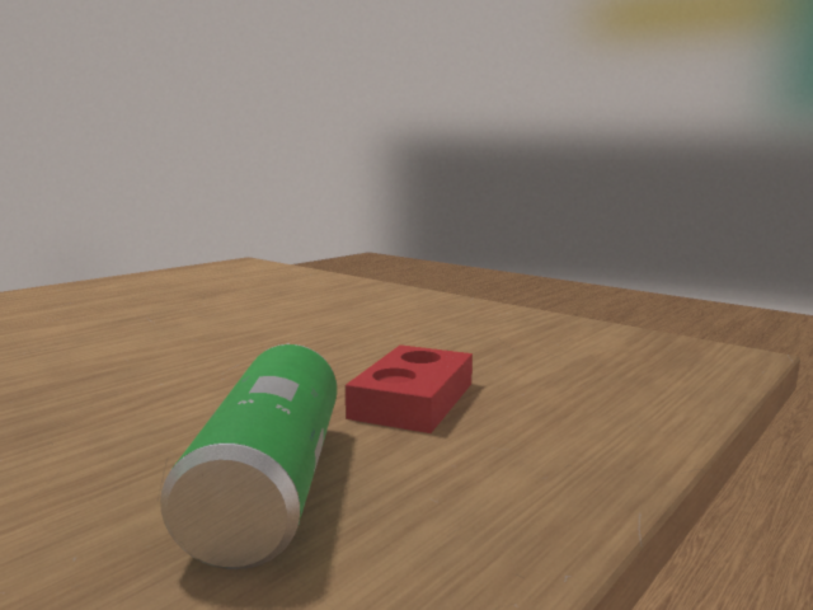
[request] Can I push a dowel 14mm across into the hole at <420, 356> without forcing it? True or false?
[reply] True
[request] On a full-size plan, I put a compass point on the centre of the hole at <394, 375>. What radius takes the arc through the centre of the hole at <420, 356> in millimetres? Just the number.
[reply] 41
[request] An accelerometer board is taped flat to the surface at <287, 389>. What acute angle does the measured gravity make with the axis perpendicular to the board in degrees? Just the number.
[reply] 25
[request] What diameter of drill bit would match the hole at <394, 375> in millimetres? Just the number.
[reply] 28
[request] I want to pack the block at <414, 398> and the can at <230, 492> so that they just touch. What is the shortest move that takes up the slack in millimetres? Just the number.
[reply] 14
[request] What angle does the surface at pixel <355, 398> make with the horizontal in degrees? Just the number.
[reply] 90
